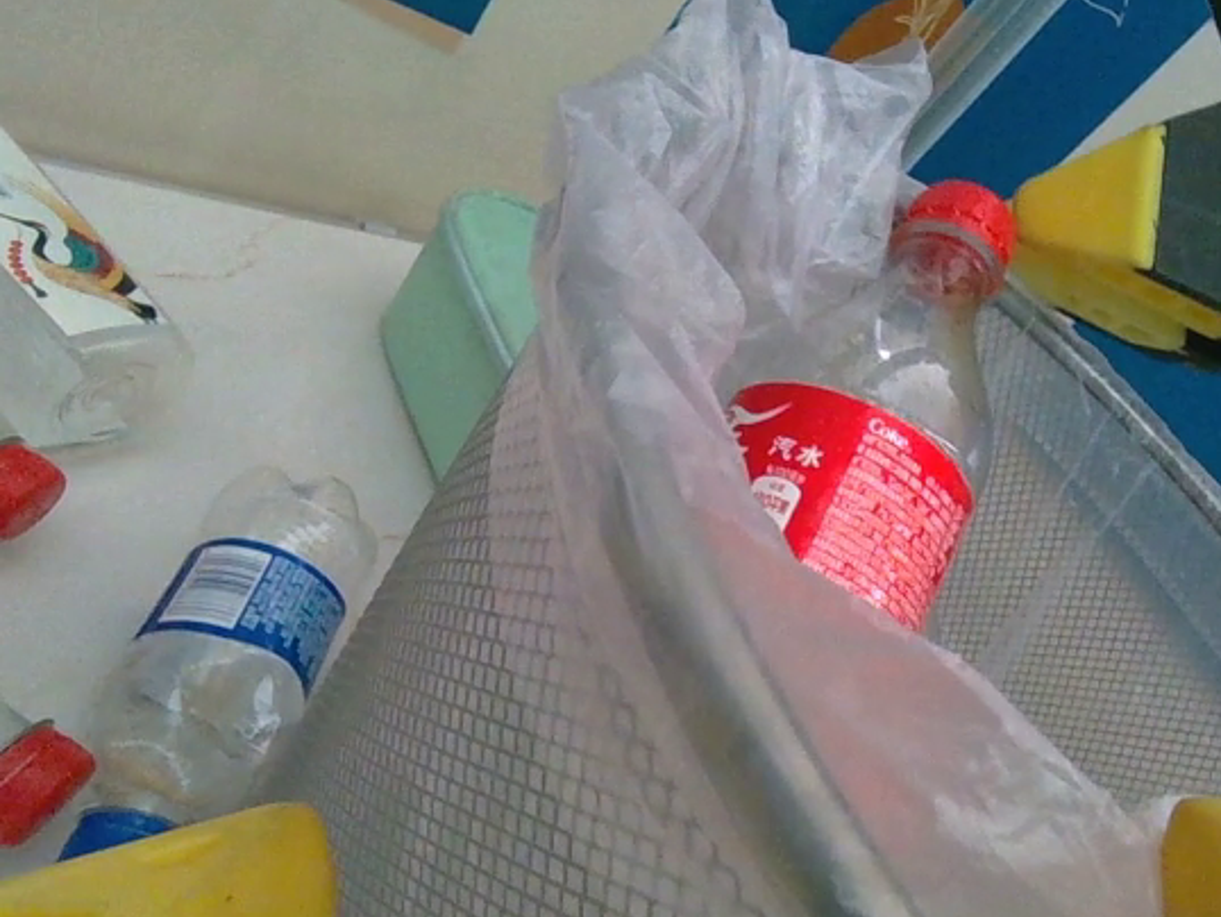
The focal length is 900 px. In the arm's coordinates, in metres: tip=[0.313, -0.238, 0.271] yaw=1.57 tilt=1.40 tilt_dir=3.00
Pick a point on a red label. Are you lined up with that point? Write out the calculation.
Red label: pixel (874, 484)
Going straight down, the gripper lands: below the image
Gap right in the image ≈ 0.035 m
Gap up in the image ≈ 0.094 m
Image right, in the arm's axes = (cos(yaw), sin(yaw)) = (cos(1.57), sin(1.57)) = (0.001, 1.000)
Image up, in the arm's axes = (-sin(yaw), cos(yaw)) = (-1.000, 0.001)
Move = gap right · image right + gap up · image up = 0.035 · (0.001, 1.000) + 0.094 · (-1.000, 0.001) = (-0.094, 0.035) m
New position = tip + move = (0.313, -0.238) + (-0.094, 0.035) = (0.219, -0.203) m
Length of the move = √((-0.094)² + 0.035²) = 0.100 m
Lined up (within 0.02 m)? 0.100 ≥ 0.02, so no
